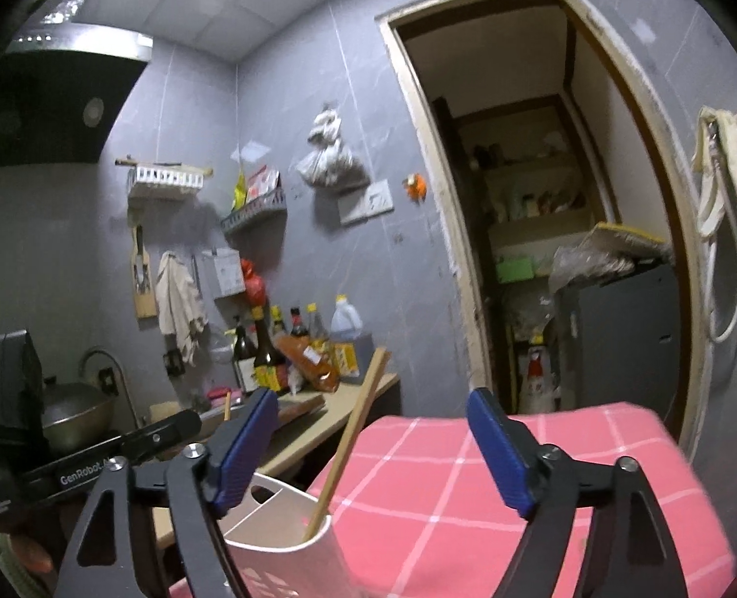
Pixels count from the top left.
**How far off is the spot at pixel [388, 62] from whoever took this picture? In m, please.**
Approximately 0.747 m.

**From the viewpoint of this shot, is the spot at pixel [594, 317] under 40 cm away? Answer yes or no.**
no

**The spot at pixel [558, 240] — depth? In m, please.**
I'd estimate 1.663 m.

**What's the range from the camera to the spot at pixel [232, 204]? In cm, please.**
Looks like 106.0 cm.

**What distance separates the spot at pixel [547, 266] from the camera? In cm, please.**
Depth: 169.0 cm.

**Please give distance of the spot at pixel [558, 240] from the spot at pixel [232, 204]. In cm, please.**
Close to 188.5 cm.

